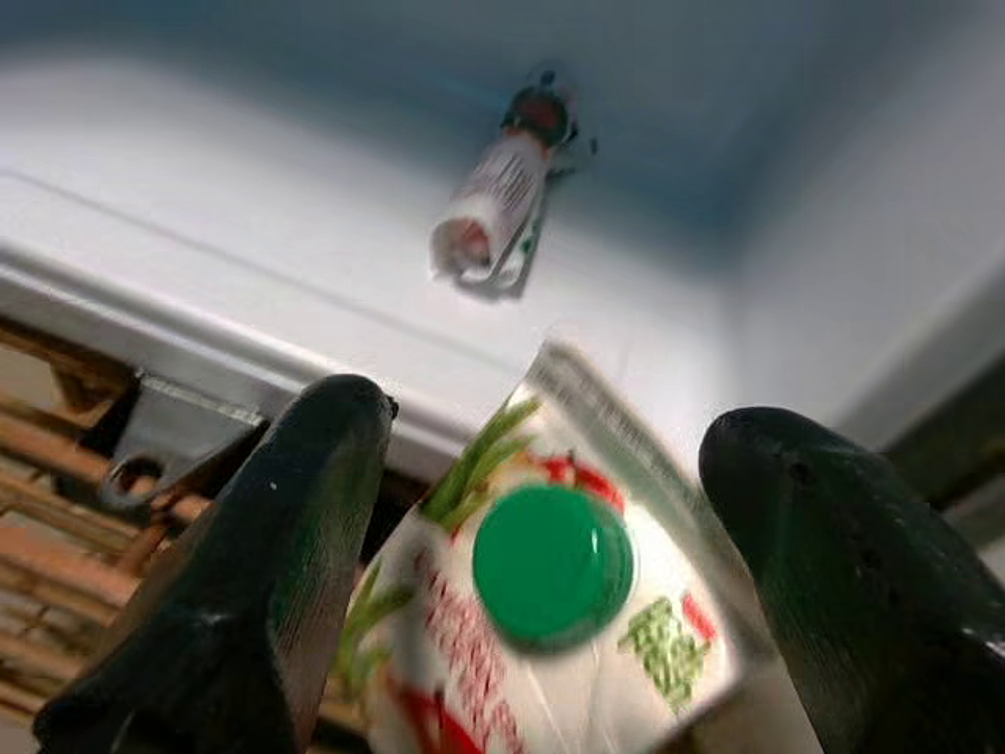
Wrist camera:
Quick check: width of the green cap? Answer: approximately 26 mm
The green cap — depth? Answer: approximately 103 mm
